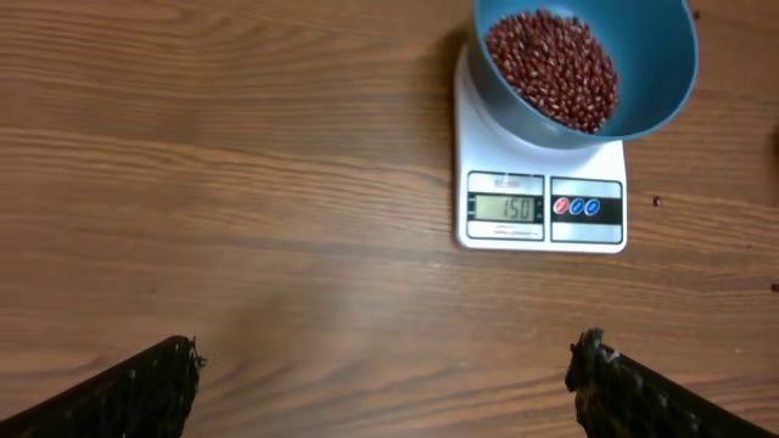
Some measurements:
Prompt: Which way and how far, on each of its three axes, should the hand travel to reach the bowl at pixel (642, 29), in cm? Format: JSON Positive means right and down and forward.
Response: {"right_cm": 20.2, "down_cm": -7.1, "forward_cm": 27.9}

Prompt: find the forward offset of the scale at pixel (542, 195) from the fingertips along the approach axis
Answer in cm. Format: JSON
Response: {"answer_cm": 23.7}

Prompt: Looking at the gripper, is the scale off to its left or its right? Format: JSON
Response: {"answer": "right"}

